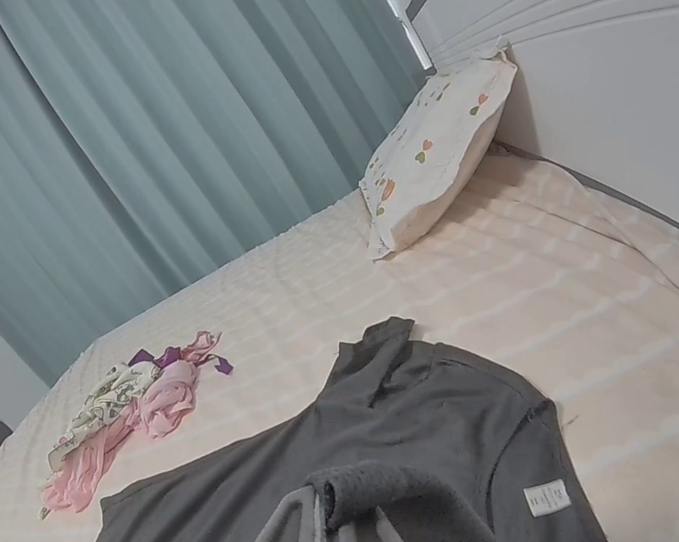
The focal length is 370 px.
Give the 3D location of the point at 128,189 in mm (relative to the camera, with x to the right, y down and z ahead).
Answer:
(-1028, -412, 1662)

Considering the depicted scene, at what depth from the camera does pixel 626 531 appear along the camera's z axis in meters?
0.168

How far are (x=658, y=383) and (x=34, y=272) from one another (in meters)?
2.628

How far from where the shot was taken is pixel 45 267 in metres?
1.818

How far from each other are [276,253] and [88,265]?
1.363m

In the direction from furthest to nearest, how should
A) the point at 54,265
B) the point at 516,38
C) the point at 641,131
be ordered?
the point at 54,265, the point at 516,38, the point at 641,131

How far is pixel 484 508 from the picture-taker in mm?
232

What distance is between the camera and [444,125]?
2.099 ft

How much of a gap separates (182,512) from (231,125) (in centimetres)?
152.6

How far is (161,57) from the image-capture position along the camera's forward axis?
1407mm

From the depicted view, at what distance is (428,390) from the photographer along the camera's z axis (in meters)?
0.352

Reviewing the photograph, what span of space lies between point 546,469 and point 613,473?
0.049 m

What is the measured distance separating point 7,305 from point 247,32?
2259mm

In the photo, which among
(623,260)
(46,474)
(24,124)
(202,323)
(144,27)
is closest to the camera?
(623,260)

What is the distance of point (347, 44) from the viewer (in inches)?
55.93

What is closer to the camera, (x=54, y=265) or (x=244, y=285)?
(x=244, y=285)

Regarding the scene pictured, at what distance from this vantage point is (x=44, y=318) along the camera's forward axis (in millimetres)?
1979

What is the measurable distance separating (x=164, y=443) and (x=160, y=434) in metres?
0.027

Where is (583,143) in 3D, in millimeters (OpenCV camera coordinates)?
(342, -182, 463)

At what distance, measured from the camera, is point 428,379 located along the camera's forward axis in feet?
1.199

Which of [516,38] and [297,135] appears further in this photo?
[297,135]

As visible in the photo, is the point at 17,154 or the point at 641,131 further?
the point at 17,154

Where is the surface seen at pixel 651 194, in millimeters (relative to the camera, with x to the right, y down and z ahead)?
(352, -91, 349)
